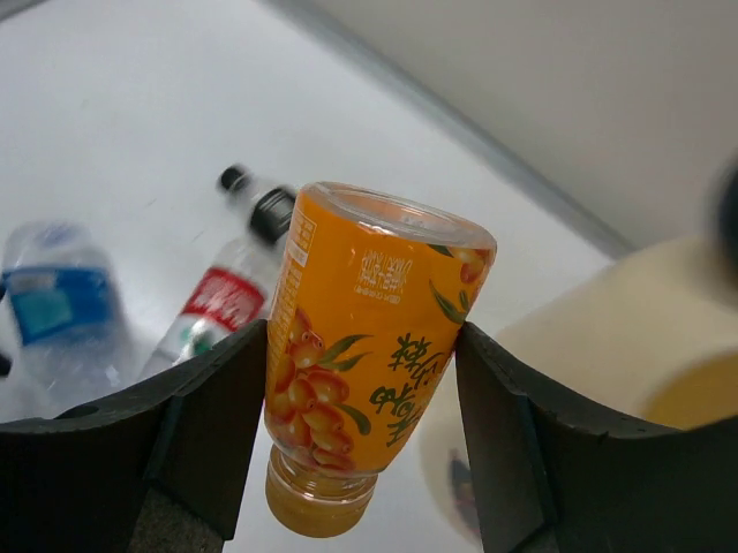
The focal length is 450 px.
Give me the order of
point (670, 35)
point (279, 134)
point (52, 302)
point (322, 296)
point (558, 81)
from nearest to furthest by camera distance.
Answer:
point (322, 296) → point (52, 302) → point (670, 35) → point (558, 81) → point (279, 134)

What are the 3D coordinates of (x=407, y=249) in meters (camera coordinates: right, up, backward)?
(0.007, 0.006, -0.106)

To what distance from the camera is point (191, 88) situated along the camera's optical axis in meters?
0.550

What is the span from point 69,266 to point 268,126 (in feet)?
0.888

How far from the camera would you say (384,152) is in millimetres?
569

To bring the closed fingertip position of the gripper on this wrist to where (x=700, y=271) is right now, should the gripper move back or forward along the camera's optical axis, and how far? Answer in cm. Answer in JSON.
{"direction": "forward", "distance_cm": 4.1}

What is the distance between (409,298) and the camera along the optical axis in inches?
4.37

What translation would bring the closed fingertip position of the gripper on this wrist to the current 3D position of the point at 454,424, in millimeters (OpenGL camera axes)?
(67, -103, -214)

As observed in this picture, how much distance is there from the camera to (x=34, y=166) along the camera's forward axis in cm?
47.1

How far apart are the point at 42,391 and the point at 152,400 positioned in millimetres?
410

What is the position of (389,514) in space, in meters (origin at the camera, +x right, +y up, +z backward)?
(0.009, -0.220, -0.409)

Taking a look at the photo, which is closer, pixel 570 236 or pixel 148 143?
pixel 148 143

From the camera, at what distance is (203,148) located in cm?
52.0

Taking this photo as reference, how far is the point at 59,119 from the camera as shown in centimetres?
49.9

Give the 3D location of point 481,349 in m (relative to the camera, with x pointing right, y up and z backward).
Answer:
(0.026, -0.019, -0.115)

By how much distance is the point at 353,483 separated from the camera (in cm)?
13.7

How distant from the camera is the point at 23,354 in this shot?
401 millimetres

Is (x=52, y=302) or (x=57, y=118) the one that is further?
(x=57, y=118)

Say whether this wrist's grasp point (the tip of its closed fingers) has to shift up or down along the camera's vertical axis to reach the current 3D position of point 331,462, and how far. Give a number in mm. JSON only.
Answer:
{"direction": "down", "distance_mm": 35}

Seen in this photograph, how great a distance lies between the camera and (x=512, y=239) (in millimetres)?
556

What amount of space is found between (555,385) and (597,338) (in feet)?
0.460

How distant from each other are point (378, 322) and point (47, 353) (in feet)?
1.241

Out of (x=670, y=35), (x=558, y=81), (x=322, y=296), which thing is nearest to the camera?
(x=322, y=296)

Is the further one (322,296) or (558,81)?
(558,81)

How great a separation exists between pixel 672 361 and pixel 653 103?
373 mm

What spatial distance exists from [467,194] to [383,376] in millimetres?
480

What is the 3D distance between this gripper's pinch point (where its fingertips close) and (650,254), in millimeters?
158
